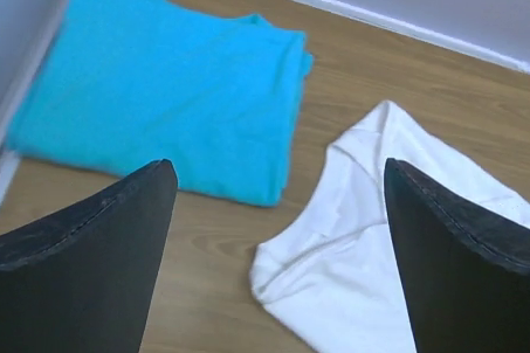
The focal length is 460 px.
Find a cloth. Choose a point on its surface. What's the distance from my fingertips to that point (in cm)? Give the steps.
Where the fingertips would meet: at (278, 168), depth ≈ 14.9 cm
Cloth: at (146, 80), depth ≈ 46.1 cm
Ahead = object depth - fingertip depth = 46.1 - 14.9 = 31.2 cm
Right of the fingertips ≈ -14.6 cm
Down from the fingertips ≈ -5.5 cm
Distance = √(ahead² + right² + down²) = √(31.2² + (-14.6)² + (-5.5)²) = 34.9 cm
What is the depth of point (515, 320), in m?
0.062
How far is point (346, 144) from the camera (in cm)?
50.1
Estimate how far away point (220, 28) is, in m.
0.514
